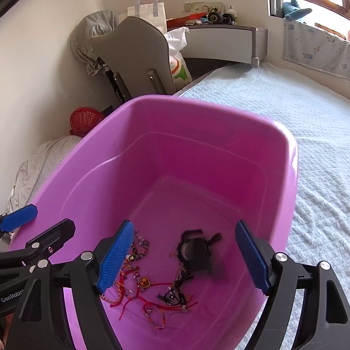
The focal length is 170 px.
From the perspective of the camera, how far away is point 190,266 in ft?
0.805

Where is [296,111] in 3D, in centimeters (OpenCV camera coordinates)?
(43.7, -24.1, 45.3)

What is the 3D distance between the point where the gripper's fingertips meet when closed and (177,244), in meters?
0.170

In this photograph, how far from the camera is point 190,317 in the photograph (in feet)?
0.641

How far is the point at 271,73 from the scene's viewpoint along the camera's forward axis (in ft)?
2.242

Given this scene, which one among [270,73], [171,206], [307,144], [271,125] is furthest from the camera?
[270,73]

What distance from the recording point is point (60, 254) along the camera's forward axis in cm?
19.4

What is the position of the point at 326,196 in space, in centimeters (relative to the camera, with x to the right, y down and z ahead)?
(35.0, 4.5, 26.2)

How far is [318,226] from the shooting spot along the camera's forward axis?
0.767 feet

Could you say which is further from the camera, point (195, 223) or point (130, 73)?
point (130, 73)

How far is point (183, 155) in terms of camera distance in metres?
0.289

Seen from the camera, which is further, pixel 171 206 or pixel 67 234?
pixel 171 206

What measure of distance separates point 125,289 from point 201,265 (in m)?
0.146

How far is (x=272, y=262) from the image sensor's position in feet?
0.213

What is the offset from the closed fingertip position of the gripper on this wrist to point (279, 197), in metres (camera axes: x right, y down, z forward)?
(0.075, -0.026, -0.014)

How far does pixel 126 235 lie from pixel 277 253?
0.092 m

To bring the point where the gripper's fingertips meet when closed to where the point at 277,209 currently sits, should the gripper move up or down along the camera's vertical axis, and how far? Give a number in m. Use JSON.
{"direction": "up", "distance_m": 0.018}

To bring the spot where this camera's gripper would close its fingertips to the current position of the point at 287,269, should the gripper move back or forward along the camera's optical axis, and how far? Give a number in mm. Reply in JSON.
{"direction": "back", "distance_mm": 71}

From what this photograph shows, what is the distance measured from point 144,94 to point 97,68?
1.404 ft

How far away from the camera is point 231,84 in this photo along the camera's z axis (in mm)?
598

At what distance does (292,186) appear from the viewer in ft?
0.372

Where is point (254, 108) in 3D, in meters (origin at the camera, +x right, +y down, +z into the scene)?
(0.265, -0.229, 0.480)

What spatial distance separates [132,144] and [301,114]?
1.884 feet

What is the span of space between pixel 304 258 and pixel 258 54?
0.891m

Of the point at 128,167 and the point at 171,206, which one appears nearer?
the point at 128,167

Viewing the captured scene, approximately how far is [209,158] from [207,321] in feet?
0.897

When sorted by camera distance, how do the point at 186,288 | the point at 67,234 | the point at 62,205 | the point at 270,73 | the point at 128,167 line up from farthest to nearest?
the point at 270,73
the point at 128,167
the point at 186,288
the point at 62,205
the point at 67,234
